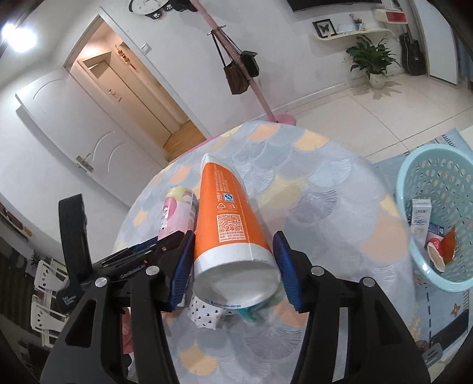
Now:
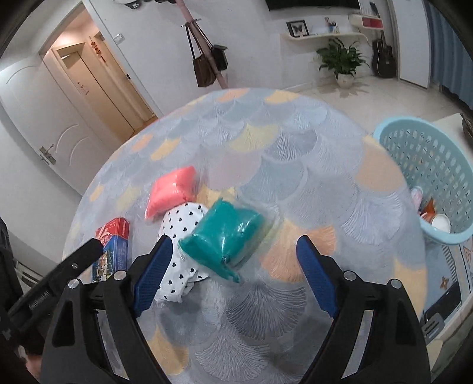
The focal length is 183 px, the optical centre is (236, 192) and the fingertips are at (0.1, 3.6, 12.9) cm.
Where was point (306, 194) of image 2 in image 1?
[318, 259]
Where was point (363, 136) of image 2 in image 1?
[380, 200]
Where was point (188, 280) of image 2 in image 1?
[221, 315]
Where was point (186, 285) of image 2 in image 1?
[219, 319]
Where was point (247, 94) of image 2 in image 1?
[278, 134]
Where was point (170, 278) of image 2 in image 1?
[208, 311]
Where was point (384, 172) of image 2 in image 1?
[390, 244]
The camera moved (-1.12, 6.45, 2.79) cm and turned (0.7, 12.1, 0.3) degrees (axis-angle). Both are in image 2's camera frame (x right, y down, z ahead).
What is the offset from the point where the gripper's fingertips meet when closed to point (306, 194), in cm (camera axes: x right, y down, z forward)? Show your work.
Match in image 1: (318, 259)
Lens distortion: too large to triangulate
Depth: about 13.6 cm
Right of the camera: about 5.5 cm
Down from the camera: about 0.2 cm
Offset = (right, down, depth) - fingertips = (5.5, 0.2, 13.6) - (0.1, 3.6, 12.9) = (5.4, -3.4, 0.7) cm
Would closing now pinch that exact spot? no
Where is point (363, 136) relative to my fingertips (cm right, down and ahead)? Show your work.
Match in image 1: (380, 200)
Lens distortion: too large to triangulate
Depth: about 14.2 cm
Right of the camera: about 12.5 cm
Down from the camera: about -5.5 cm
Offset = (right, down, depth) - fingertips = (12.5, -5.5, 14.2) - (0.1, 3.6, 12.9) = (12.4, -9.1, 1.3) cm
Would closing now pinch that exact spot? no
